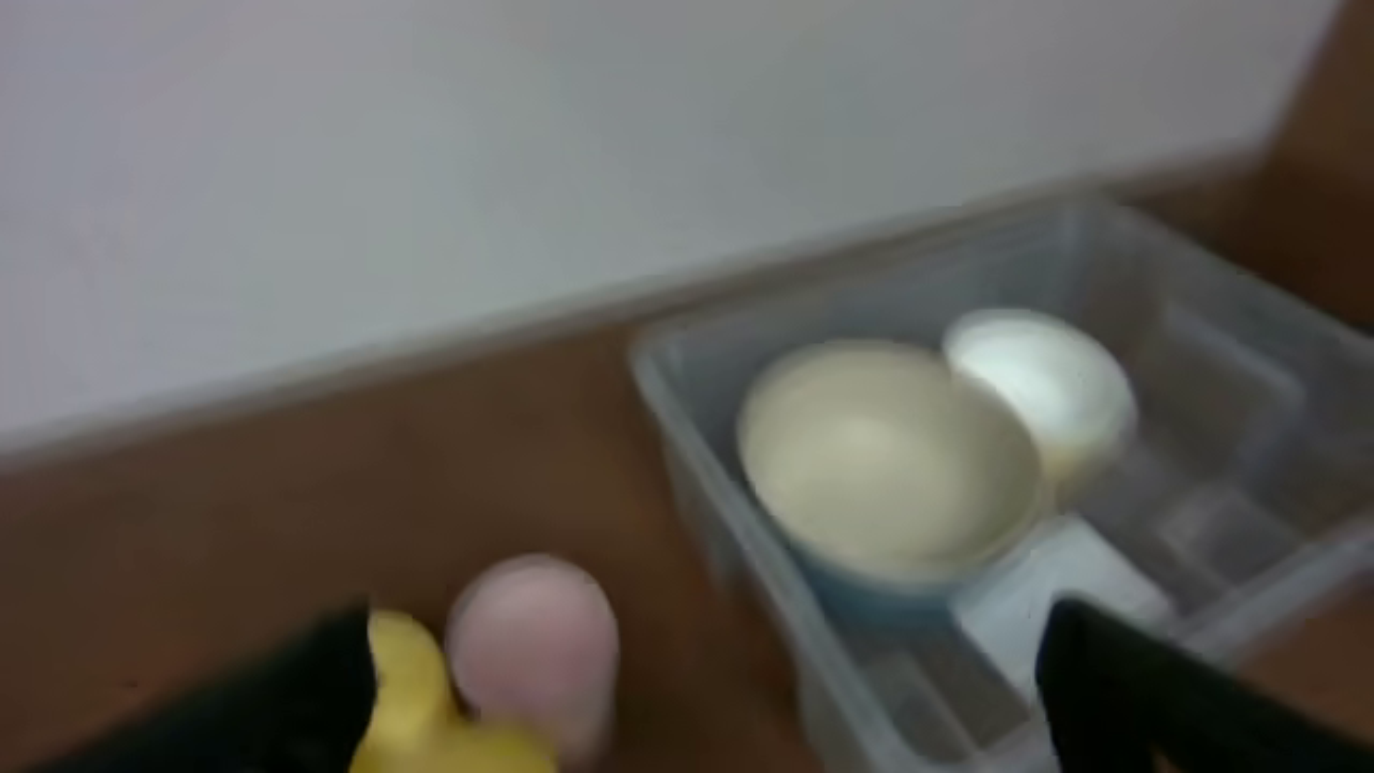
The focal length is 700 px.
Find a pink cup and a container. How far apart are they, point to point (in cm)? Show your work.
Pink cup: at (533, 643), depth ≈ 34.0 cm
Container: at (1278, 409), depth ≈ 43.1 cm
Offset across the image ≈ 45.8 cm
Depth offset = 43.1 - 34.0 = 9.1 cm
Straight-line distance = √(offset across the image² + depth offset²) = √(45.8² + 9.1²) = 46.7 cm
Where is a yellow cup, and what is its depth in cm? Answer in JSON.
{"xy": [413, 686], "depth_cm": 32.0}
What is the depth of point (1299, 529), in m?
0.460
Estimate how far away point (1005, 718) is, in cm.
37.5
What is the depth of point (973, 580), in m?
0.348
